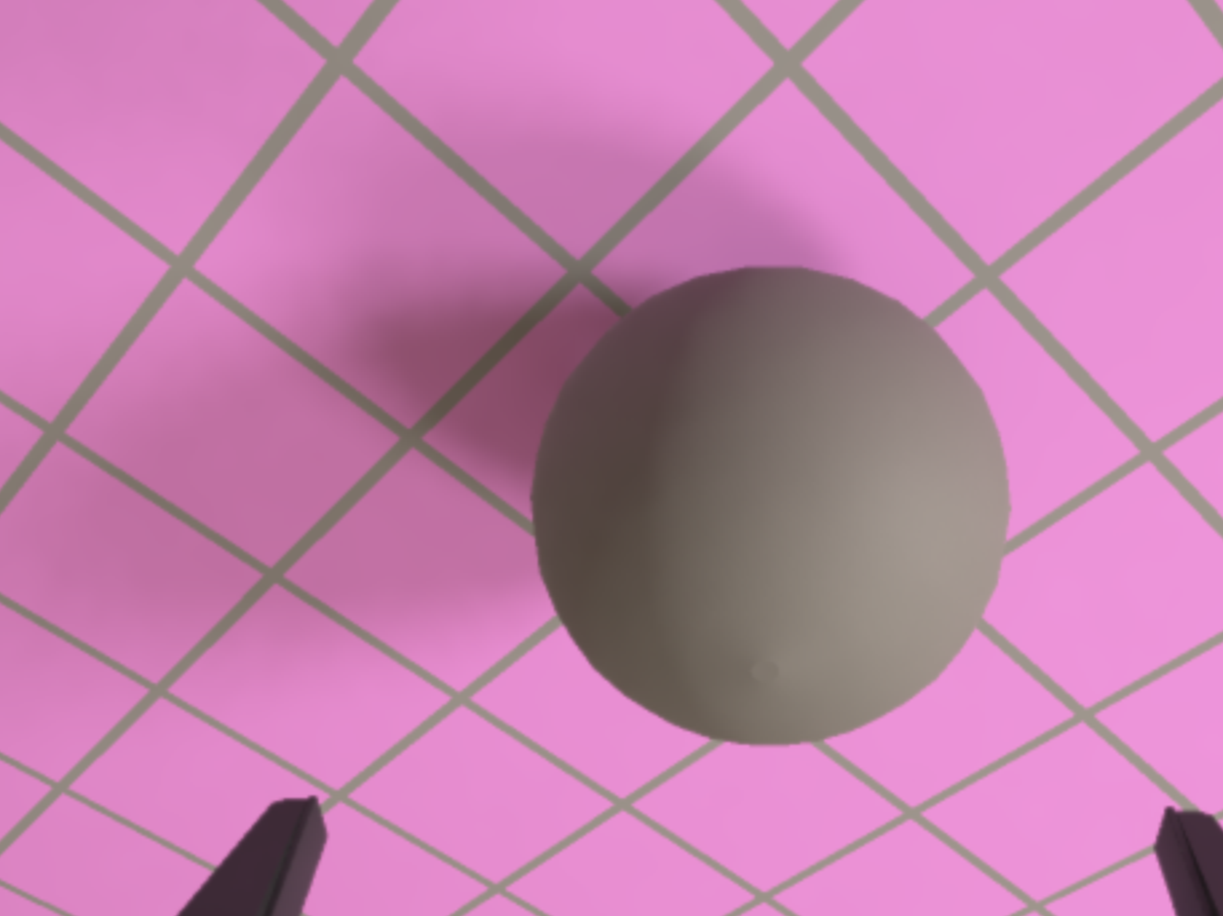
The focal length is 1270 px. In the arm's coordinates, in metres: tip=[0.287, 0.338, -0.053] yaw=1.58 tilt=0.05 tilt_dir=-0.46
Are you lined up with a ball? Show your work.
Ball: at (769, 504)
Going straight down, the gripper lands at: (748, 563)
Error right in the picture ≈ 0.002 m
Error up in the picture ≈ 0.006 m
Picture right, in the arm's axes = (cos(yaw), sin(yaw)) = (cos(1.58), sin(1.58)) = (-0.009, 1.000)
Picture up, in the arm's axes = (-sin(yaw), cos(yaw)) = (-1.000, -0.009)
Move = error right · picture right + error up · picture up = 0.002 · (-0.009, 1.000) + 0.006 · (-1.000, -0.009) = (-0.006, 0.002) m
Target = tip + move = (0.287, 0.338) + (-0.006, 0.002) = (0.281, 0.340) m
Distance to move = √((-0.006)² + 0.002²) = 0.006 m
Lined up (within 0.02 m)? 0.006 < 0.02, so yes
